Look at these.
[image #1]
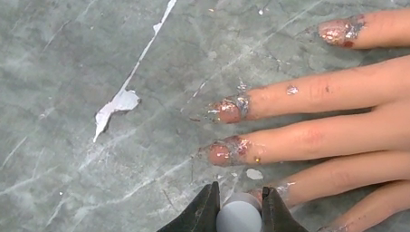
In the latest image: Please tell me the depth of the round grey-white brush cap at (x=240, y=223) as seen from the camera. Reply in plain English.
13.6 cm from the camera.
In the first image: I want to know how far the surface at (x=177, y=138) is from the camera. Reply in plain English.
It's 21.1 cm away.
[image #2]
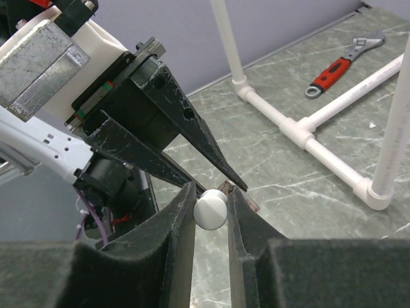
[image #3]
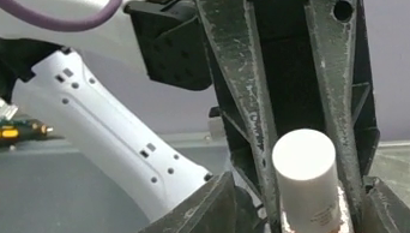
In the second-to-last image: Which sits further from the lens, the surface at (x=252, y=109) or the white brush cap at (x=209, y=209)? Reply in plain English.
My answer is the surface at (x=252, y=109).
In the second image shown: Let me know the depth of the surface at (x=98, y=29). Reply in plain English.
It's roughly 17.0 cm from the lens.
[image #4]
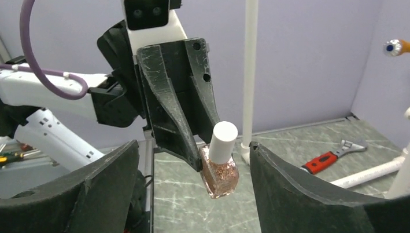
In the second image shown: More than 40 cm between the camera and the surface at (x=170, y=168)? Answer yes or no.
No
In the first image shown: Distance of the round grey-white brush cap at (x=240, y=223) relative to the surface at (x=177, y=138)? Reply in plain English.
Just about 8.4 cm.
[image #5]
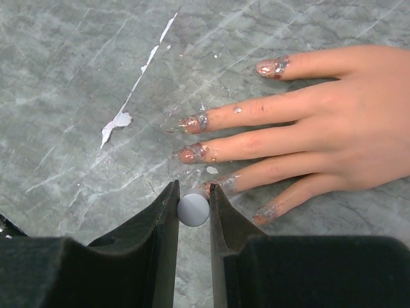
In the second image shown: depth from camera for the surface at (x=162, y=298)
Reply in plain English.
Depth: 6.4 cm.
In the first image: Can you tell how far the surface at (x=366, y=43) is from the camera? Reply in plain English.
Somewhere near 17.0 cm.
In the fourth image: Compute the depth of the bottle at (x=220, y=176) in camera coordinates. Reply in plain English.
Approximately 17.9 cm.
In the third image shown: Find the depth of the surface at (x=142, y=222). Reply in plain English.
About 72.9 cm.
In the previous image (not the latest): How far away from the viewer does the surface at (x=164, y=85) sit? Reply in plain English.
It's about 21.8 cm away.
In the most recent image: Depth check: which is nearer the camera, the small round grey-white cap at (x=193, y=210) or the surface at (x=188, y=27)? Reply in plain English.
That's the small round grey-white cap at (x=193, y=210).
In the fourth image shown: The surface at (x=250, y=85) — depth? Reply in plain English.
Close to 60.1 cm.
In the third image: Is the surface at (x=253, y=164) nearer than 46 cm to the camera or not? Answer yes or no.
Yes
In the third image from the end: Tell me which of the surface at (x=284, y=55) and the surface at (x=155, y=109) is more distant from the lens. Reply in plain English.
The surface at (x=155, y=109) sits farther back.
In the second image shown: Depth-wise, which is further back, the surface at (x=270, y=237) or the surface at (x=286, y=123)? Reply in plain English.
The surface at (x=286, y=123), I'd say.
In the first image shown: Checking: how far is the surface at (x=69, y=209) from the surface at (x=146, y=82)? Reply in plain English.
About 8.4 cm.
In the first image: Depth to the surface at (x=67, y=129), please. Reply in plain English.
22.9 cm.
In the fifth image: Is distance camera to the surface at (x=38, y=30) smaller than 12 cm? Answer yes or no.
No
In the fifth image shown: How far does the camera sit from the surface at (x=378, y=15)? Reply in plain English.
Estimated at 17.9 cm.
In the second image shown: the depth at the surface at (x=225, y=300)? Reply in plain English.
The depth is 43.1 cm.
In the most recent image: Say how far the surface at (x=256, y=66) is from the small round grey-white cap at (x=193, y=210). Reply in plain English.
About 10.2 cm apart.
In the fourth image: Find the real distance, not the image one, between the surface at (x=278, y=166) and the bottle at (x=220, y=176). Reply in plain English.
About 8.4 cm.
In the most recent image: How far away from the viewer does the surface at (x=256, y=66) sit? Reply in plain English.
18.0 cm from the camera.
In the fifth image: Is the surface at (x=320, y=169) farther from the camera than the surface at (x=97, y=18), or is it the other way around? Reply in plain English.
The surface at (x=97, y=18) sits farther back.
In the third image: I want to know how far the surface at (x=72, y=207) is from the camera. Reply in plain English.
About 79.0 cm from the camera.
